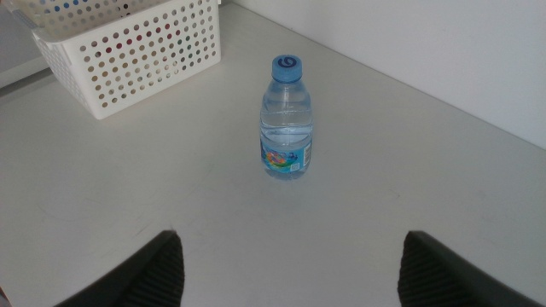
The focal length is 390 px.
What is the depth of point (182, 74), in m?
0.652
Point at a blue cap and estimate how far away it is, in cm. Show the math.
Pixel: (287, 63)
Opposite edges: (272, 68), (301, 68)
Apparent span = 301 - 272 = 29 px
Physical span: about 3.0 cm
Distance from the camera = focal length * physical span / apparent span = 390 * 3.0 / 29 = 40.3 cm
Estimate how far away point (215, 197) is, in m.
0.499
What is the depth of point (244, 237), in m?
0.458
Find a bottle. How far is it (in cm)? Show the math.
Pixel: (287, 113)
Opposite edges: (260, 117), (311, 117)
Apparent span = 311 - 260 = 51 px
Physical span: about 5.9 cm
Distance from the camera = focal length * physical span / apparent span = 390 * 5.9 / 51 = 45.1 cm
